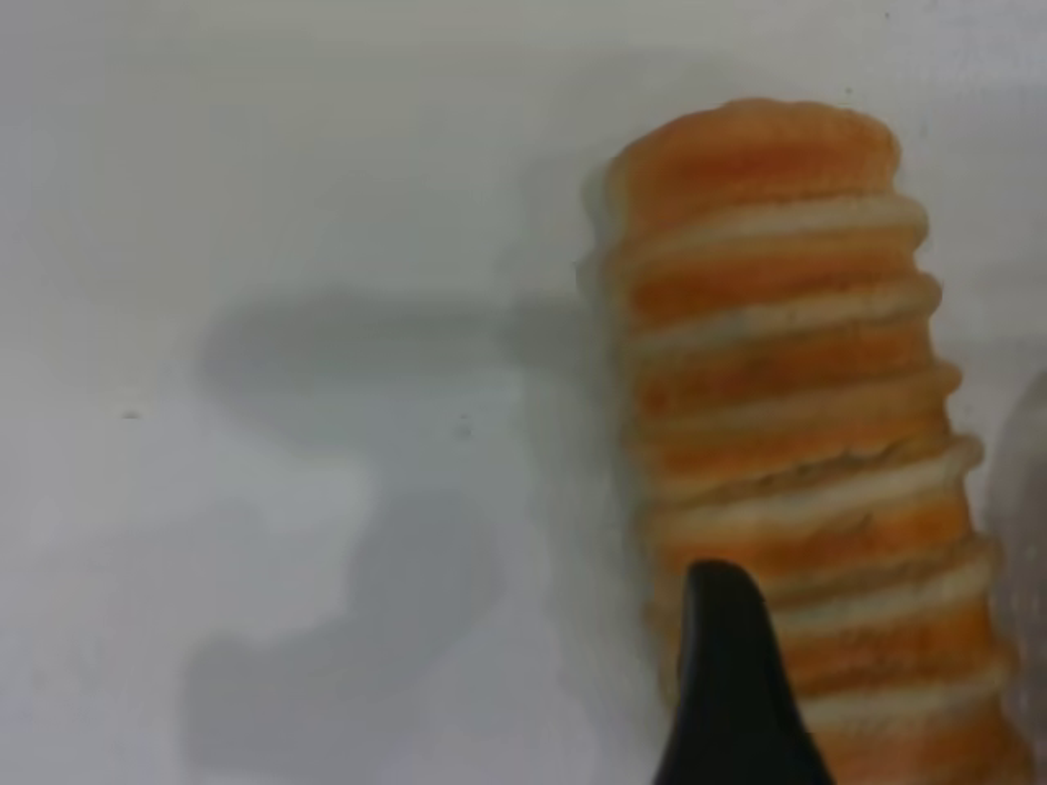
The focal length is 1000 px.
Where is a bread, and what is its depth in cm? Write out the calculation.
Pixel: (797, 453)
Opposite edges: (640, 479), (951, 431)
Size in pixels = √((951 − 640)² + (479 − 431)²) = 315 px
True size ≈ 5.5 cm
Distance = focal length × true size / size in pixels = 1000 × 5.5 / 315 = 17.5 cm
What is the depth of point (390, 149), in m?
0.204
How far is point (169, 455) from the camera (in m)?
0.194
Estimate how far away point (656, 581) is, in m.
0.185
